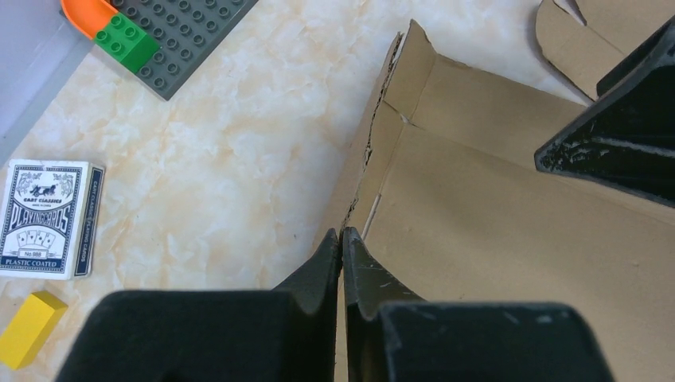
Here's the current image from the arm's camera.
Between the surface at (118, 151) and the surface at (217, 156), the distance is 8.6 centimetres.
The camera sees the surface at (217, 156) at a depth of 28.0 centimetres.
The surface at (475, 93) lies at roughly 26.8 centimetres from the camera.
